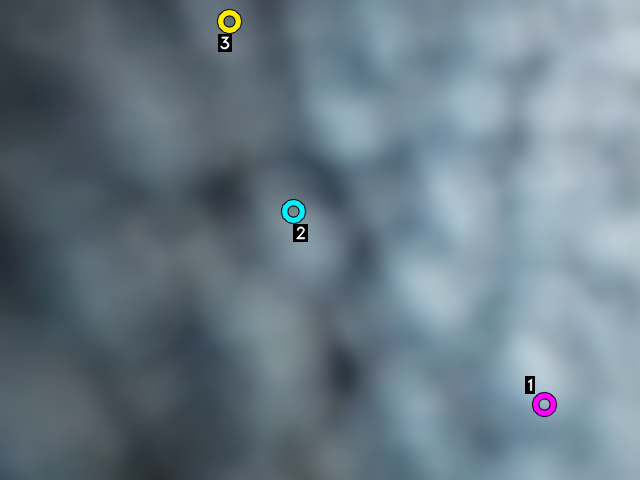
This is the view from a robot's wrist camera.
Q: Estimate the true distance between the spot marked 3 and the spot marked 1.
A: 5.4 cm
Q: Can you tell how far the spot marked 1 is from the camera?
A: 6.5 cm
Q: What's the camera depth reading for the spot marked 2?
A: 6.2 cm
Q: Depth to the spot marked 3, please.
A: 4.2 cm
